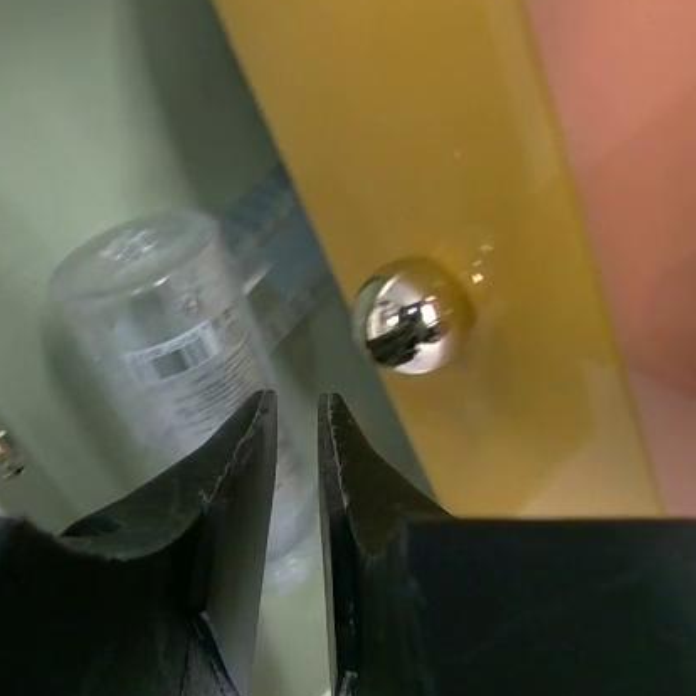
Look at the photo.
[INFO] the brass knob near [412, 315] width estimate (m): 0.022
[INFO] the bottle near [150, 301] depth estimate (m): 0.142
